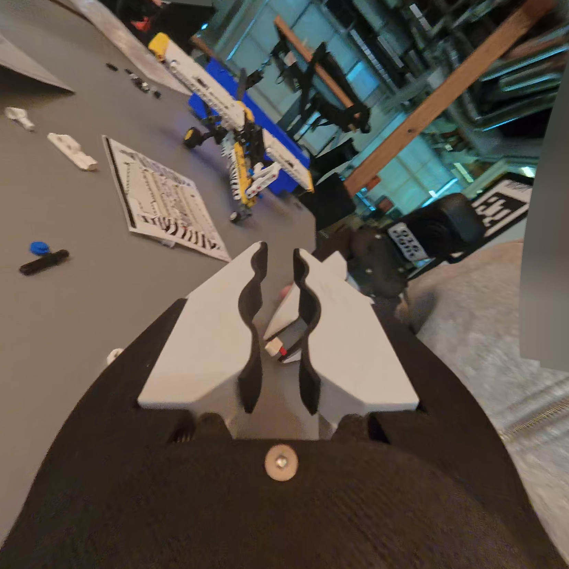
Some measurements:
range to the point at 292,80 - 197.7 centimetres
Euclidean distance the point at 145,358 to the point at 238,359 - 2.5 centimetres
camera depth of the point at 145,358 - 7.5 centimetres
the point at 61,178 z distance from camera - 19.1 centimetres
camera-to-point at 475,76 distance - 239.1 centimetres
